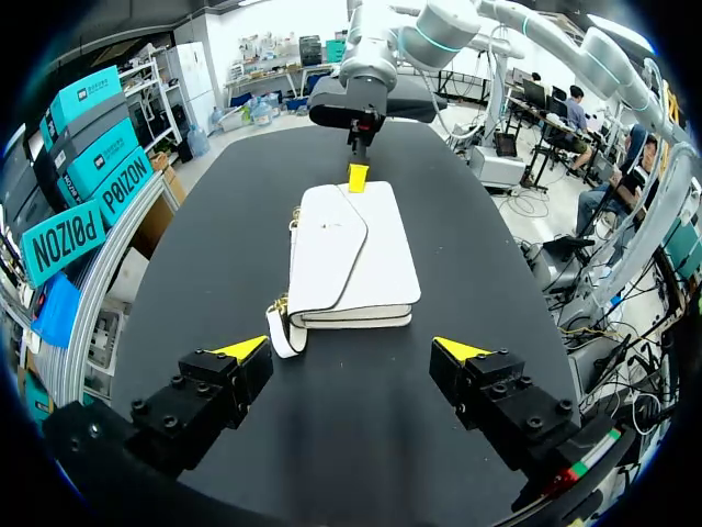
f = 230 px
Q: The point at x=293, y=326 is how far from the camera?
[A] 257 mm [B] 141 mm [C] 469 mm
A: A
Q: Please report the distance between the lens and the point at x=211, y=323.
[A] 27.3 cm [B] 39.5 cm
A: A
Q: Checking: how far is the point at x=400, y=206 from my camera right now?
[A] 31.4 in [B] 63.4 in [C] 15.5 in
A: C
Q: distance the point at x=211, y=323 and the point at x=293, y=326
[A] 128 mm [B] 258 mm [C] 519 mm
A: A
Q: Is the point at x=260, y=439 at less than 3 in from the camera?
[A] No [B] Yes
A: A
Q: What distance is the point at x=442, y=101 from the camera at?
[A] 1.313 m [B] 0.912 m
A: B
